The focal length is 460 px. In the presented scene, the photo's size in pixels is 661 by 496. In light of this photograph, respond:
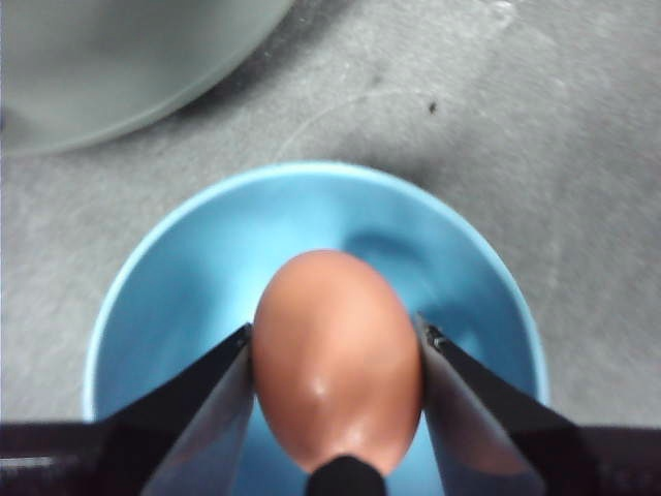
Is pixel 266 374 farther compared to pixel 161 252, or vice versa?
pixel 161 252

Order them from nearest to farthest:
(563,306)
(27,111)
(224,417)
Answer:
(224,417) < (27,111) < (563,306)

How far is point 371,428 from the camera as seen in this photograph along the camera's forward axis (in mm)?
96

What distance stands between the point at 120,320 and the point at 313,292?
0.06 meters

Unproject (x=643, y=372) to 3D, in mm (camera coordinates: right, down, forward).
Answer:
(114, 47, 174)

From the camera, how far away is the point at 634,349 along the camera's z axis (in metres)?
0.17

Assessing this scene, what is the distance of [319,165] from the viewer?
12.7 cm

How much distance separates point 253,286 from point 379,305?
70 millimetres

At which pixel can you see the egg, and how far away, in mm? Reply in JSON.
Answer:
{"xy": [336, 357], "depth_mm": 98}

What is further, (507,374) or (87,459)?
(507,374)

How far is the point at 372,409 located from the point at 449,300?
0.212ft

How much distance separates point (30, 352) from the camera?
0.18m

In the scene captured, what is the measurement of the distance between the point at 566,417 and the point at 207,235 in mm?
103

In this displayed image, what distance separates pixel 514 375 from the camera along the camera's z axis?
0.339 feet

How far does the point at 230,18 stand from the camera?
5.40 inches

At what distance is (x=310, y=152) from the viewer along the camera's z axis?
0.603ft

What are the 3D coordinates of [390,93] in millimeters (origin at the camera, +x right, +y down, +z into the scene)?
(21, -61, 185)

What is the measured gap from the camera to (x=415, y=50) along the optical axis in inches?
7.33
